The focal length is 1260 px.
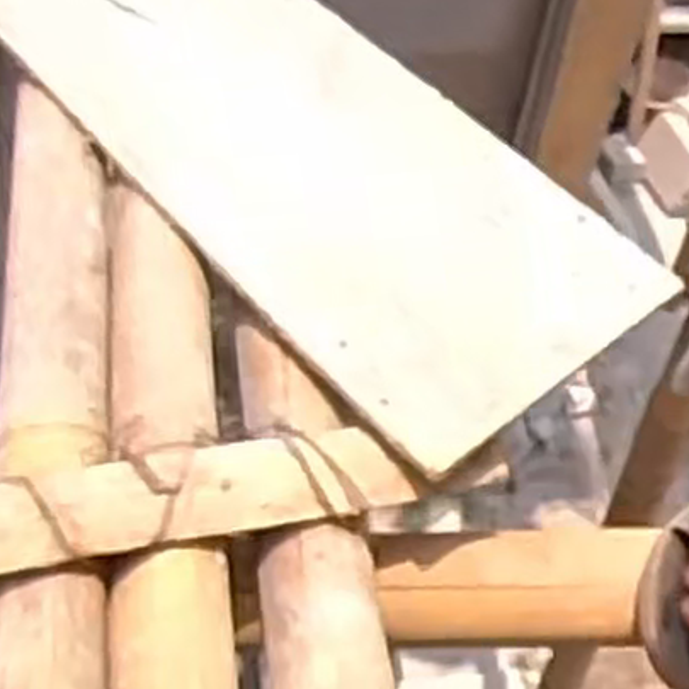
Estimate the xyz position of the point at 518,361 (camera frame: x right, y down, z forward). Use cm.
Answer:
(9.7, 0.9, 71.1)

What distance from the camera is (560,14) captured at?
257.3 cm

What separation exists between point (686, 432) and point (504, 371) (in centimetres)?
92.7

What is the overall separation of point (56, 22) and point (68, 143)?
107 millimetres

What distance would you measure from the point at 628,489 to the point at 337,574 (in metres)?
1.21

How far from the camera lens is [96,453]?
67.2 cm

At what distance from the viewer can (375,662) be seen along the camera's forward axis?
640 millimetres

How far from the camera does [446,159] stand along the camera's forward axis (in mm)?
789

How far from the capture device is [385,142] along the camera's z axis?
803 mm

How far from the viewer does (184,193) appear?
78.8cm

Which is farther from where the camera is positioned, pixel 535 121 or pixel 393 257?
pixel 535 121

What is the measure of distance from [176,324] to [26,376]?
0.293 ft

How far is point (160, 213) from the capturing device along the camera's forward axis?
30.68 inches

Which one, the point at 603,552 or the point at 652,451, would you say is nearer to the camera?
the point at 603,552

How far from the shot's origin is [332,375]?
0.71m

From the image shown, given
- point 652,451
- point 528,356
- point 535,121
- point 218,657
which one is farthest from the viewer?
point 535,121

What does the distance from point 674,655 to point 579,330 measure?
18.2 centimetres

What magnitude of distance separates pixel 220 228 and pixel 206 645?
259mm

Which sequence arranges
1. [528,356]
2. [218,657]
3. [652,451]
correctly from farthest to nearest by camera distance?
1. [652,451]
2. [528,356]
3. [218,657]

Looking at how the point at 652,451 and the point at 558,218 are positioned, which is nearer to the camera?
the point at 558,218

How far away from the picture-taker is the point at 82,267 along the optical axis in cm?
75.1

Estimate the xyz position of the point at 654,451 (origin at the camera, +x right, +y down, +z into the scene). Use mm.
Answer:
(407, 139, 1690)

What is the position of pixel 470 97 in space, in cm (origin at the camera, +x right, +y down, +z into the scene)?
(27.3, -53.4, 268.9)
